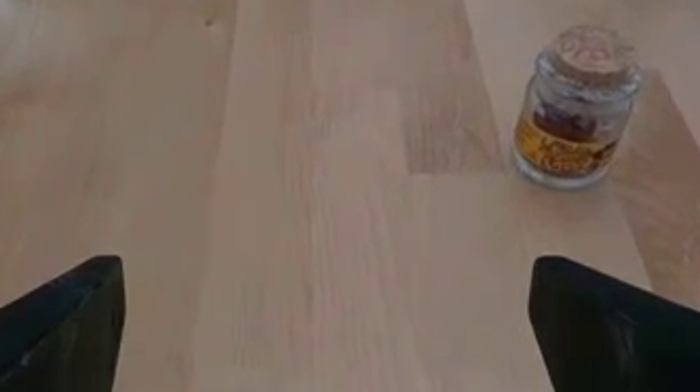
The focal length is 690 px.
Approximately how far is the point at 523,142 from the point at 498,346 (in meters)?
0.091

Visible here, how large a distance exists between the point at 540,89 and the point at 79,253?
0.196 m

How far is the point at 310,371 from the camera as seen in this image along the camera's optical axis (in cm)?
23.9

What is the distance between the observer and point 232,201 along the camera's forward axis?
289mm

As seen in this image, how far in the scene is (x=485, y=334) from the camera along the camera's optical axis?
25.1 cm

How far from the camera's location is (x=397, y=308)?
257 mm

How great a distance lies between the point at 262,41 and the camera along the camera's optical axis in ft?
1.188

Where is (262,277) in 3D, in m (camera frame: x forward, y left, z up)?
(0.264, 0.035, -0.031)

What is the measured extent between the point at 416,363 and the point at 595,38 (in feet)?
0.462

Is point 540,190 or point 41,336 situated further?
point 540,190

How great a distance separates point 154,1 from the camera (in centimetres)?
38.7

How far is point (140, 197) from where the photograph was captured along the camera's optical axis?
28.9 centimetres

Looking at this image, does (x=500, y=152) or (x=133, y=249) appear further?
(x=500, y=152)

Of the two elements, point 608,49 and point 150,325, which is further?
point 608,49

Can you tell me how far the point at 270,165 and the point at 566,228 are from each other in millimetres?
125

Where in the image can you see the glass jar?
[574, 104]

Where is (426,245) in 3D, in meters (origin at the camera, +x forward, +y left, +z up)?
(0.276, -0.029, -0.019)

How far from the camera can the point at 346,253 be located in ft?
0.892
